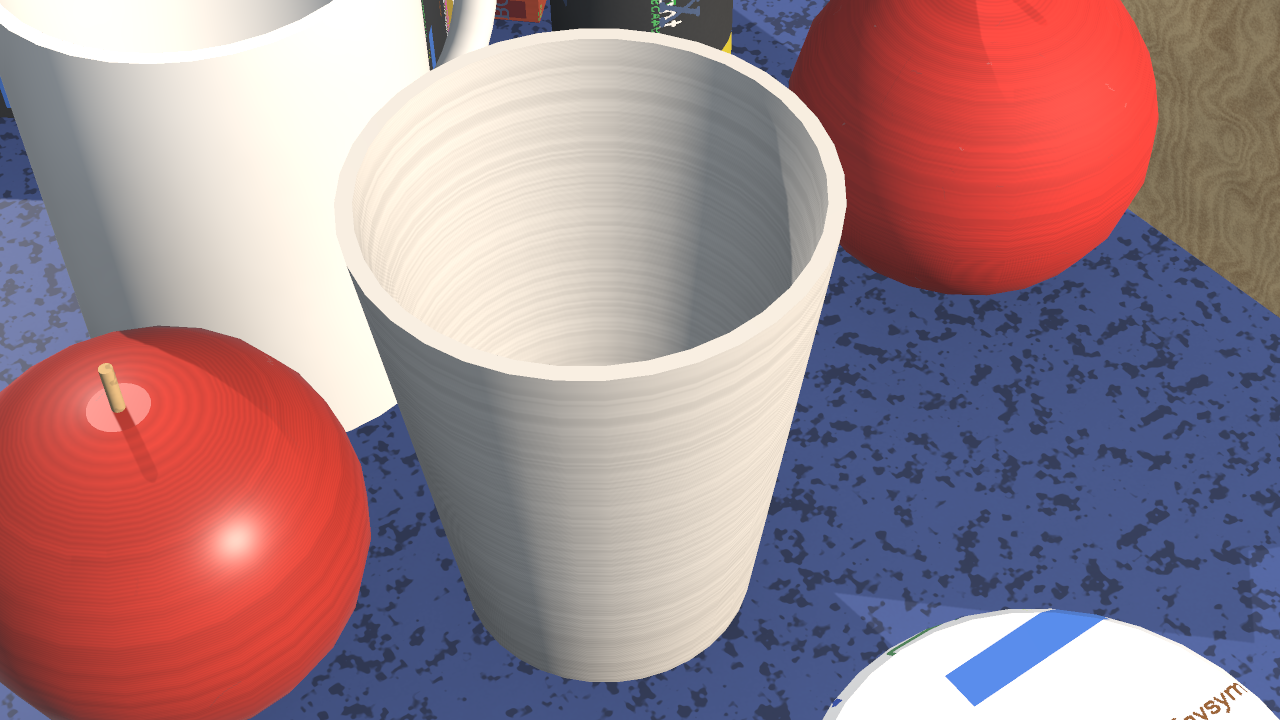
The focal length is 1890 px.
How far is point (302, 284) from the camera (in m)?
0.381
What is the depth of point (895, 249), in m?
0.409
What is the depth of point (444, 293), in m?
0.359
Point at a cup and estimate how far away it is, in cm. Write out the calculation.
Location: (596, 264)
Edges: (527, 36), (739, 608)
Apparent span = sqrt((739 - 527)^2 + (608 - 36)^2) = 610 px
Real span ≈ 12.0 cm
Depth = focal length * real span / apparent span = 1890 * 12.0 / 610 = 37.2 cm
